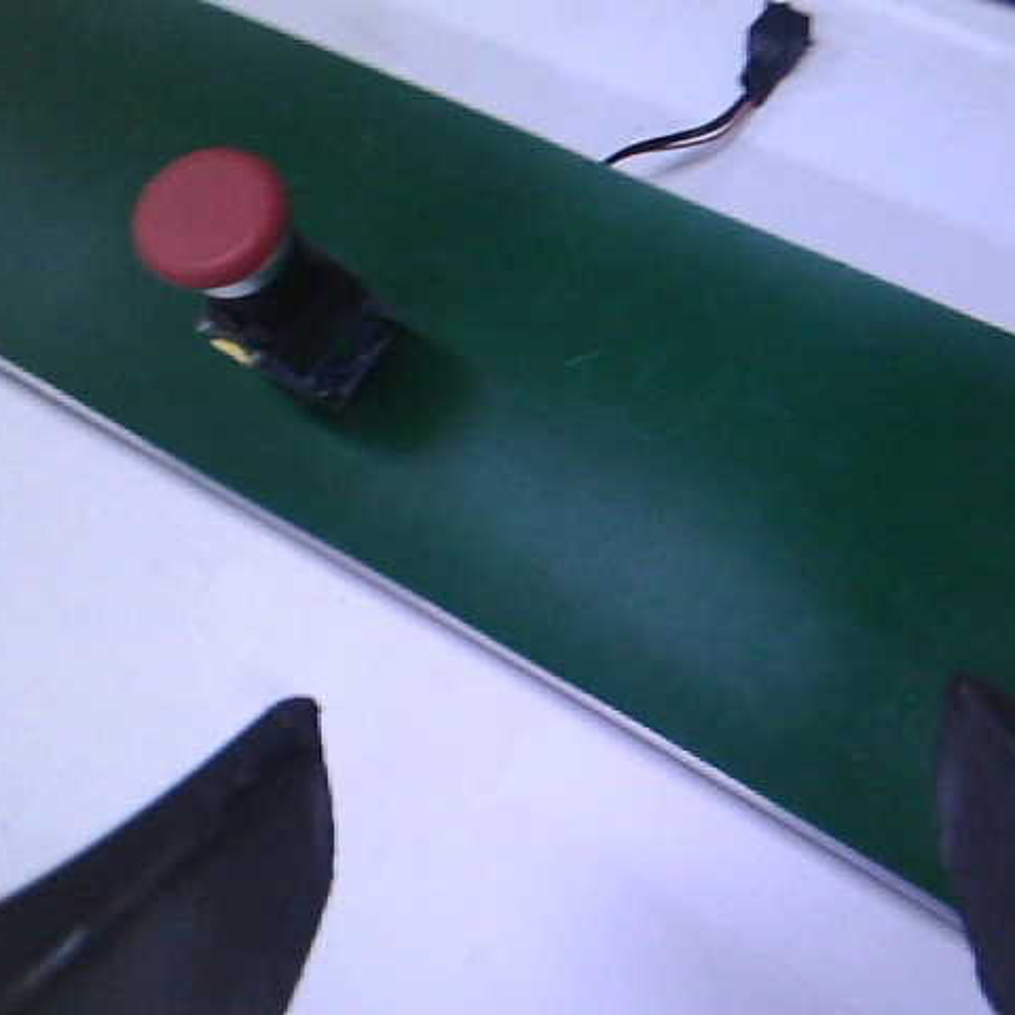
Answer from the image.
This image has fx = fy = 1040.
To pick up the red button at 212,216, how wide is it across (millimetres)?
37 millimetres

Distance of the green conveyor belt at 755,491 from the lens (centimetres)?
28.6 centimetres

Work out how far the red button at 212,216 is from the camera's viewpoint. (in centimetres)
24.7 centimetres

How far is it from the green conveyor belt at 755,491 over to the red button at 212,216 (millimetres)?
153 millimetres

